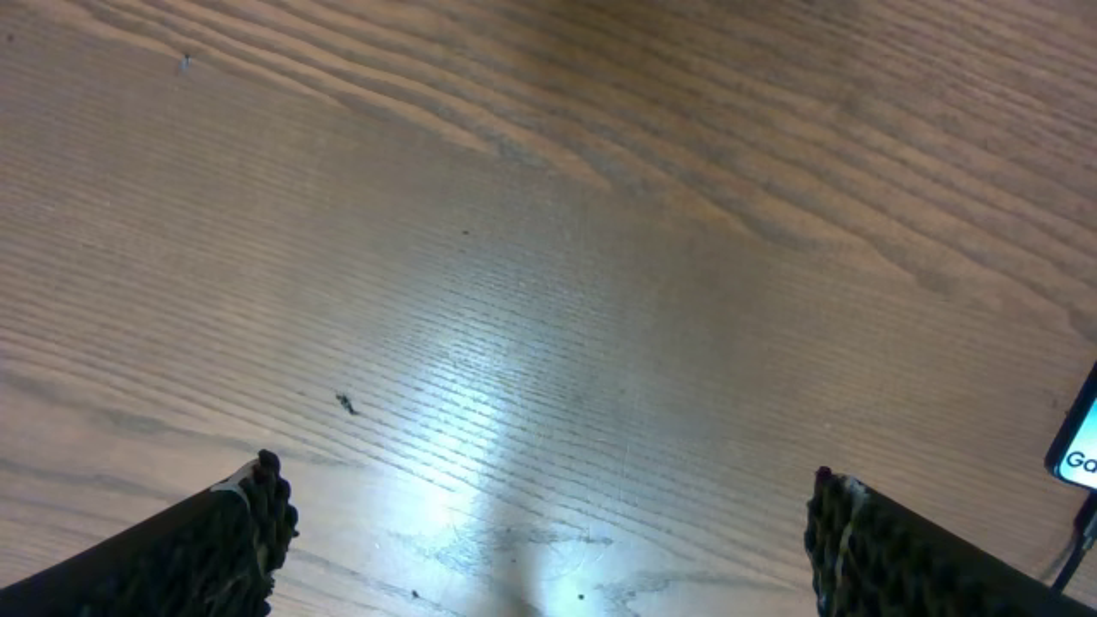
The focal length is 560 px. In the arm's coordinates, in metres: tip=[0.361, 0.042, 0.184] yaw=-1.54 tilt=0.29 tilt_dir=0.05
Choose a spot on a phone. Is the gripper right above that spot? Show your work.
Phone: pixel (1072, 455)
Where the gripper would land: (552, 312)
Offset right in the image: about 0.273 m
Offset up in the image: about -0.069 m
Image right, in the arm's axes = (cos(yaw), sin(yaw)) = (cos(-1.54), sin(-1.54)) = (0.031, -1.000)
Image up, in the arm's axes = (-sin(yaw), cos(yaw)) = (1.000, 0.031)
Move = offset right * image right + offset up * image up = 0.273 * (0.031, -1.000) + (-0.069) * (1.000, 0.031) = (-0.061, -0.275) m
Target = tip + move = (0.361, 0.042) + (-0.061, -0.275) = (0.300, -0.233) m
Length of the move = sqrt((-0.061)^2 + (-0.275)^2) = 0.282 m
Lined up (within 0.02 m)? 0.282 >= 0.02, so no
